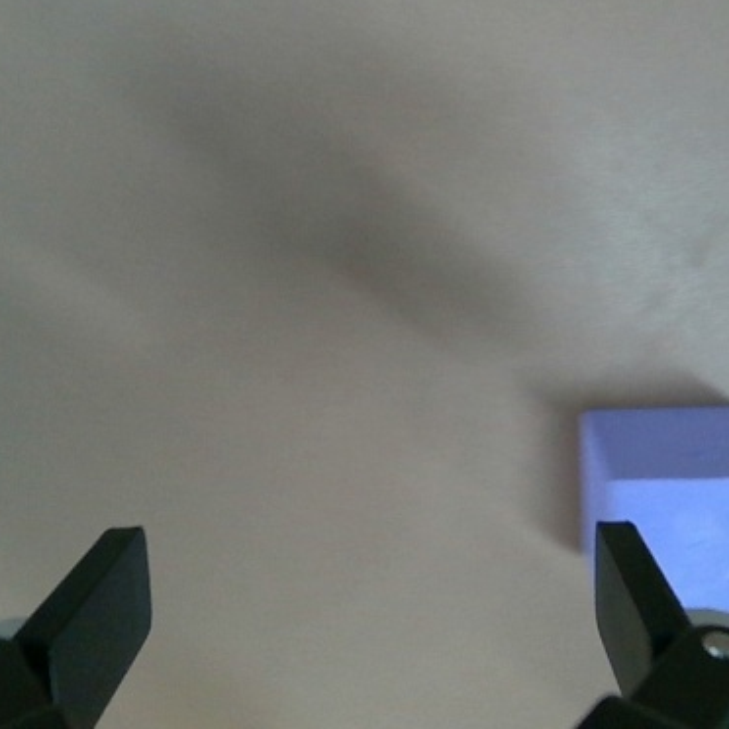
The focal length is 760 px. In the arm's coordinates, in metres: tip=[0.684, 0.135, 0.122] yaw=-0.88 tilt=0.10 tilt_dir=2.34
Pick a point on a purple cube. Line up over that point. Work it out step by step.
Purple cube: pixel (720, 498)
Where the gripper would land: (421, 381)
Error right in the image ≈ 0.094 m
Error up in the image ≈ -0.019 m
Image right, in the arm's axes = (cos(yaw), sin(yaw)) = (cos(-0.88), sin(-0.88)) = (0.637, -0.771)
Image up, in the arm's axes = (-sin(yaw), cos(yaw)) = (0.771, 0.637)
Move = error right · image right + error up · image up = 0.094 · (0.637, -0.771) + (-0.019) · (0.771, 0.637) = (0.045, -0.085) m
New position = tip + move = (0.684, 0.135) + (0.045, -0.085) = (0.729, 0.050) m
Length of the move = √(0.045² + (-0.085)²) = 0.096 m
Lined up before the move (within 0.02 m)? 0.096 ≥ 0.02, so no
